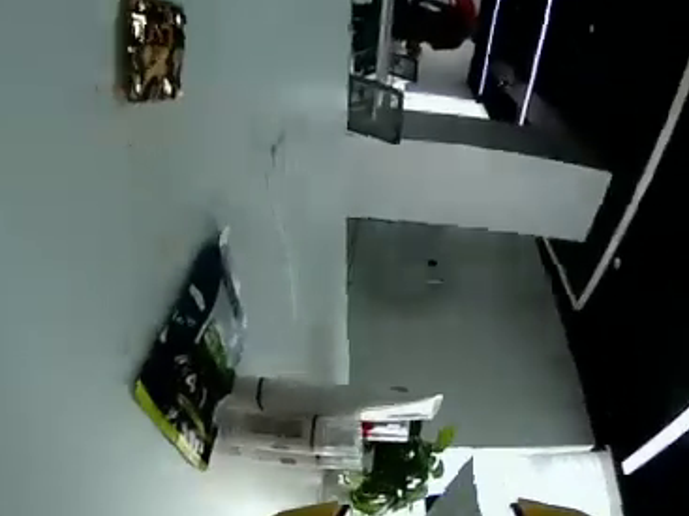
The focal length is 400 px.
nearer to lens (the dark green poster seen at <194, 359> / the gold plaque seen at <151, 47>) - The gold plaque.
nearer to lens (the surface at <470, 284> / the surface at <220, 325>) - The surface at <220, 325>.
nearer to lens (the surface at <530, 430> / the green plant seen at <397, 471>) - The green plant seen at <397, 471>.
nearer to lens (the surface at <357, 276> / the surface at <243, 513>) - The surface at <243, 513>.
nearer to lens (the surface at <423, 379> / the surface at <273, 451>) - The surface at <273, 451>.
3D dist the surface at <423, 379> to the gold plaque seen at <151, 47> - 290 centimetres.
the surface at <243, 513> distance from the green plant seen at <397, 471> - 73 centimetres.
